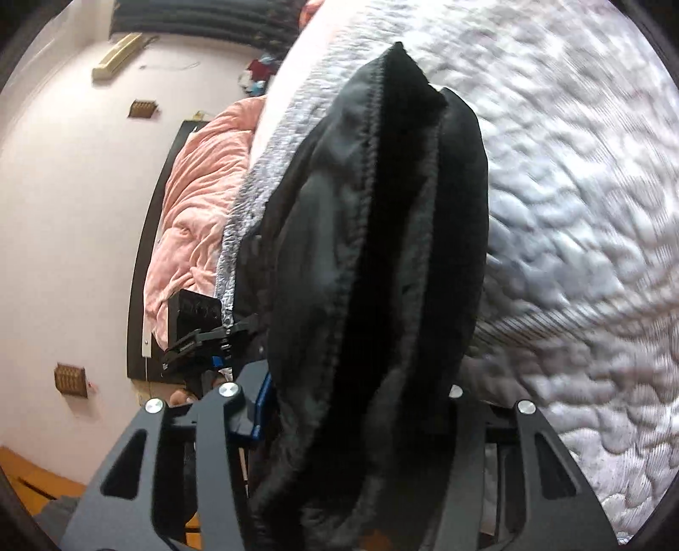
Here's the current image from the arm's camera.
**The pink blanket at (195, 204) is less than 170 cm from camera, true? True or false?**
True

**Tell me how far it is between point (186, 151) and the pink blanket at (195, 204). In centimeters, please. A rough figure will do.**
About 48 cm.

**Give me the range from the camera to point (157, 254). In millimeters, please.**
902 mm.

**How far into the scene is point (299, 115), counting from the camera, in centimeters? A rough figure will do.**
I'd estimate 48 cm.

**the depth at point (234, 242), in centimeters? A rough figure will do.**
Around 87 cm.

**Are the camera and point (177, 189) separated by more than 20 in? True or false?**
True

